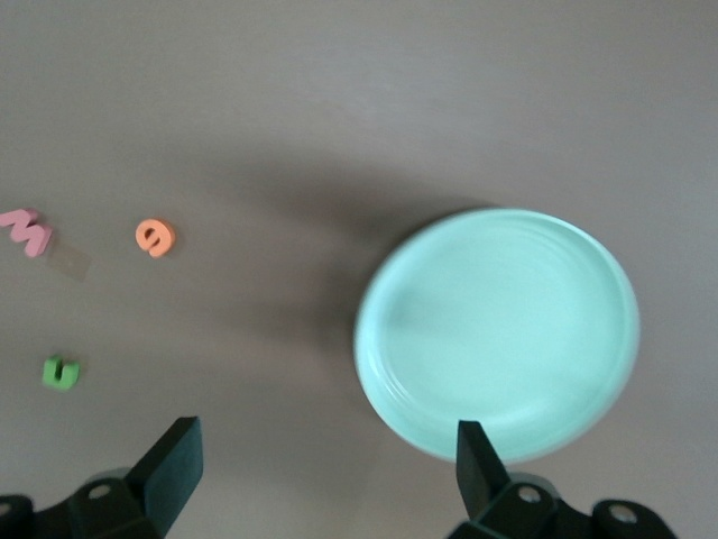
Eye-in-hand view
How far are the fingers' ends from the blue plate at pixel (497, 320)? 7.9 inches
